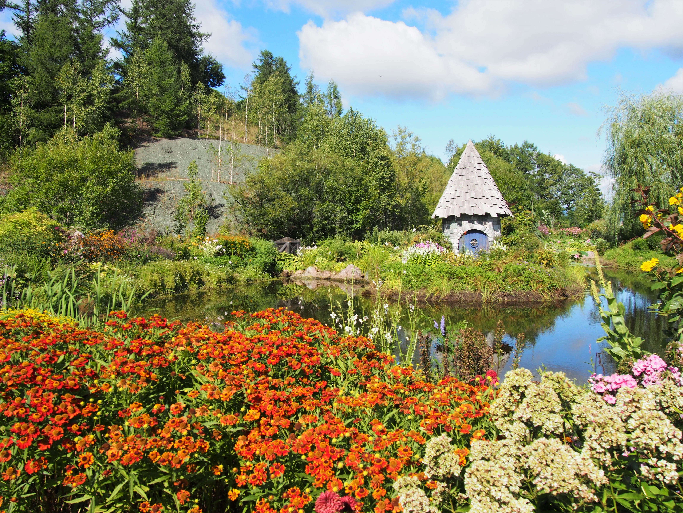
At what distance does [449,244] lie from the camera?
14023 mm

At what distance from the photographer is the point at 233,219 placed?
19.4m

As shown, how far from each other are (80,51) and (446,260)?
1001 inches

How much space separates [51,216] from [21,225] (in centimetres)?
566

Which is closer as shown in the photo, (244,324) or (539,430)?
(539,430)

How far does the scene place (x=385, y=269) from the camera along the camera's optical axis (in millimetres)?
11812

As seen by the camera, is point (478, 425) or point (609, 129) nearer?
point (478, 425)

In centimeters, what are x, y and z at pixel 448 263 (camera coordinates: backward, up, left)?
(-1152, -19, -303)

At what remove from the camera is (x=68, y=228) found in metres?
10.9

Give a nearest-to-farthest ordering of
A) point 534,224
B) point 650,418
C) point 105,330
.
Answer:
point 650,418
point 105,330
point 534,224

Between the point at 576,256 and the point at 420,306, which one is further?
the point at 576,256

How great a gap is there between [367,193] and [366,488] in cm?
1788

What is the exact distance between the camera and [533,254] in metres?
11.6

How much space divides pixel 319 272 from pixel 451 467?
43.5 feet

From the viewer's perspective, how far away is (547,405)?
1.62 m

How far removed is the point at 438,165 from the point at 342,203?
1965cm

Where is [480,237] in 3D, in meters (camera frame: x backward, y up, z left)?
(-13.61, 0.63, -4.63)

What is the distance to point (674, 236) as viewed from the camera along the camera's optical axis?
3.02 m

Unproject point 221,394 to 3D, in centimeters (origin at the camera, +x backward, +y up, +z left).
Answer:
(-200, -68, 59)

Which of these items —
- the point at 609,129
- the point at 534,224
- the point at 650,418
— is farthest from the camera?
the point at 534,224

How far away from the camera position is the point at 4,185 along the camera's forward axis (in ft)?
55.4

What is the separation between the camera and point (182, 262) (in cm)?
1188

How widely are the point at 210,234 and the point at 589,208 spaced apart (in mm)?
30745
